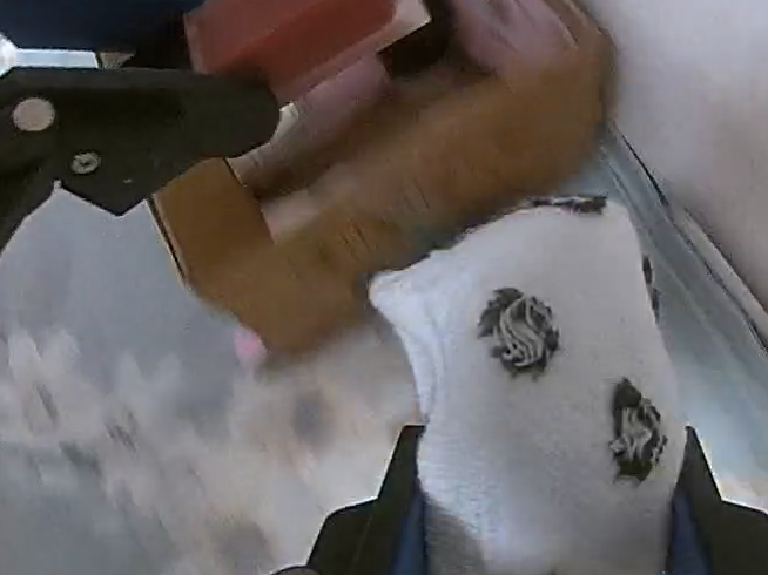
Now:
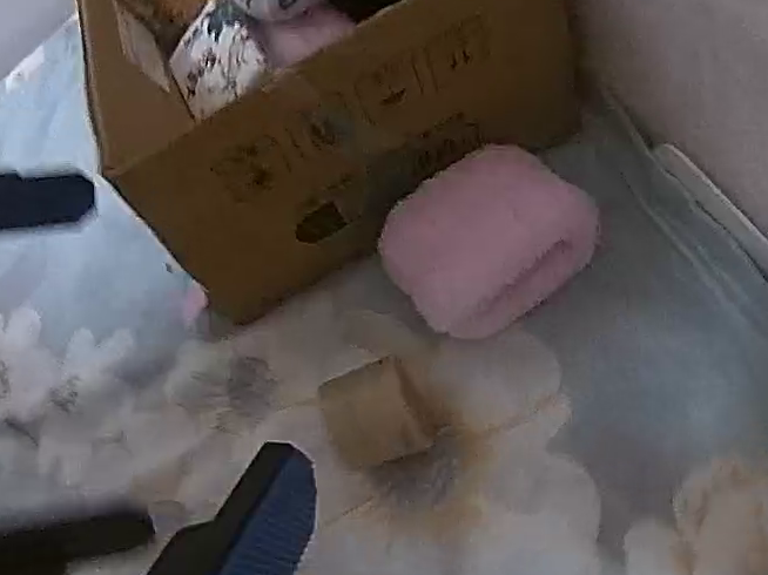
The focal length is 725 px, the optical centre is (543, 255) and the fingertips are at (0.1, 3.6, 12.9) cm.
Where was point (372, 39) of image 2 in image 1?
[435, 146]
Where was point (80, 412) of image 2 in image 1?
[141, 441]
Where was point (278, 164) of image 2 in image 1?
[343, 250]
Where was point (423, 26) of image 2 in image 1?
[480, 131]
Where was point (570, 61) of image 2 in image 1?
[595, 121]
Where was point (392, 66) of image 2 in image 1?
[450, 163]
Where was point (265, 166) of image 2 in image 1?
[331, 251]
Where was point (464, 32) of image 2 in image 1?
[511, 126]
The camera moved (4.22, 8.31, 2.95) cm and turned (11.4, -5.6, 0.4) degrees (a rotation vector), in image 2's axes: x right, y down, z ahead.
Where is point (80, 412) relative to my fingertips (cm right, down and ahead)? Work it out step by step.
Same point in image 1: (141, 441)
Lens distortion: noticeable, but triangulation still works here
Without the rotation = (141, 441) rotated by (-11.4, 5.6, -0.4) degrees = (206, 594)
Disparity in y = 594 - 412 = 182 px
Pixels from centre = 594 - 255 = 339 px
Depth = (focal length · move down - pixels from centre · move ahead) / disparity = (725 · 8.31 - 339 · 2.95) / 182 = (6024.75 - 1000.05) / 182 = 5024.7 / 182 = 27.6 cm
Right of the camera ≈ -21.2 cm
Down from the camera ≈ 7.2 cm
From the fingertips = (right, down, depth) - fingertips = (-21.2, 7.2, 27.6) - (0.1, 3.6, 12.9) = (-21.3, 3.6, 14.7) cm
Would closing now pinch that exact spot? no
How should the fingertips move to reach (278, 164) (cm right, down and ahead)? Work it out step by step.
Same point in image 1: (343, 250)
Lens distortion: small
Without the rotation = (343, 250) rotated by (-11.4, 5.6, -0.4) degrees = (415, 396)
Disparity in y = 396 - 164 = 232 px
Pixels from centre = 396 - 255 = 141 px
Depth = (focal length · move down - pixels from centre · move ahead) / disparity = (725 · 8.31 - 141 · 2.95) / 232 = (6024.75 - 415.95) / 232 = 5608.8 / 232 = 24.2 cm
Right of the camera ≈ -9.3 cm
Down from the camera ≈ -3.2 cm
From the fingertips = (right, down, depth) - fingertips = (-9.3, -3.2, 24.2) - (0.1, 3.6, 12.9) = (-9.4, -6.8, 11.3) cm
Would closing now pinch that exact spot? no
